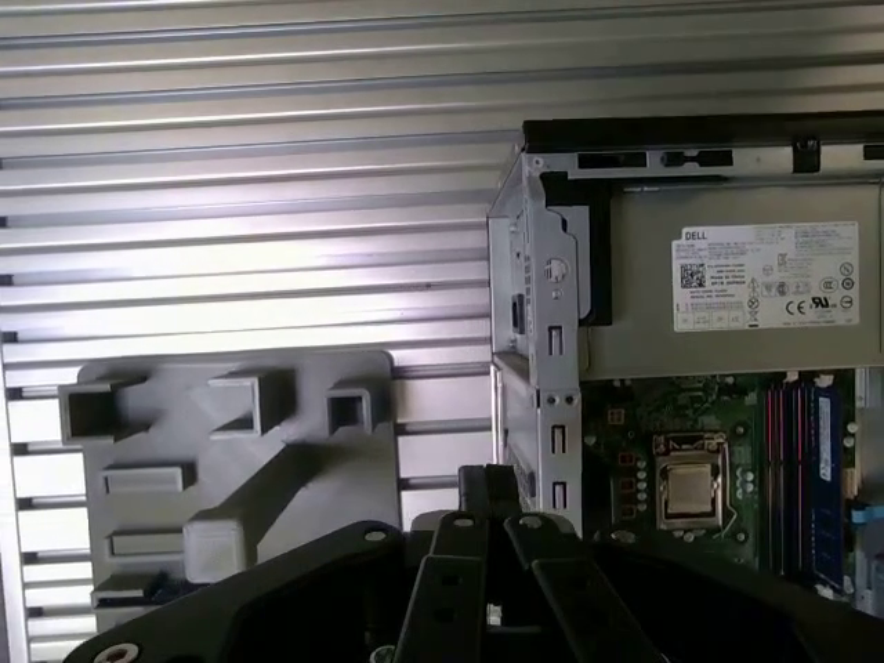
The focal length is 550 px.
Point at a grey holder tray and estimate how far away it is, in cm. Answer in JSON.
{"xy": [228, 459], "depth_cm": 37.5}
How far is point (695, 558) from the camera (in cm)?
10.6
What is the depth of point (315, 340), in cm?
37.8
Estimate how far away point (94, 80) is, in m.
0.37
